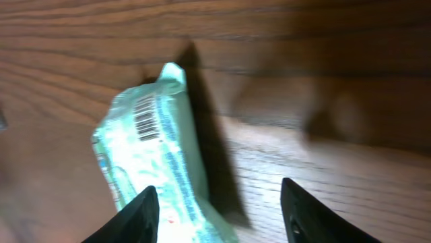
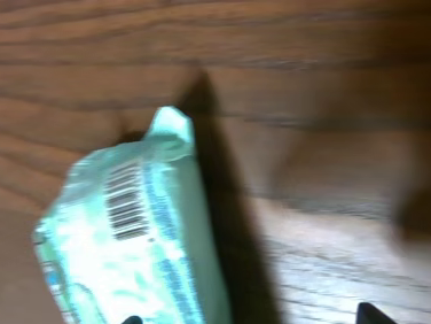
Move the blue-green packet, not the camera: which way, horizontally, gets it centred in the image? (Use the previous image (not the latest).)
right
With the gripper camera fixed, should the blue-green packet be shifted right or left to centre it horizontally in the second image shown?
right
